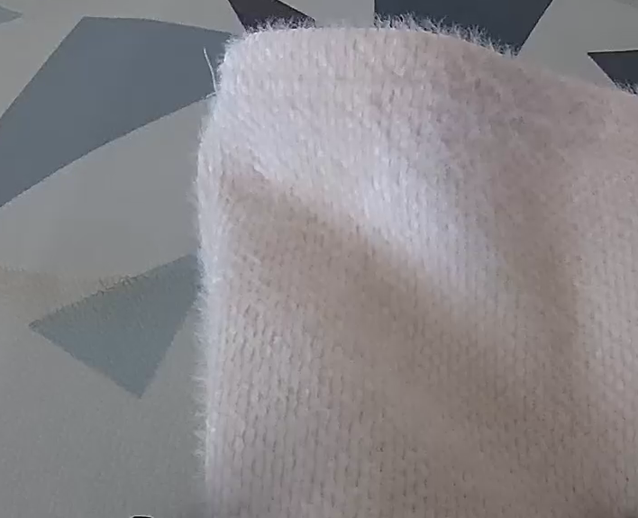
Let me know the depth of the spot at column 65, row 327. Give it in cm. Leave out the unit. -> 18.9
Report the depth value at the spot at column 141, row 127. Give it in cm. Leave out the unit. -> 24.3
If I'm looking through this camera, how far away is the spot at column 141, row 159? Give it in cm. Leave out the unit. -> 23.3
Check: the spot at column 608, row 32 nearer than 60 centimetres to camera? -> Yes.
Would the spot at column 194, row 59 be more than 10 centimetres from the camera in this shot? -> Yes.
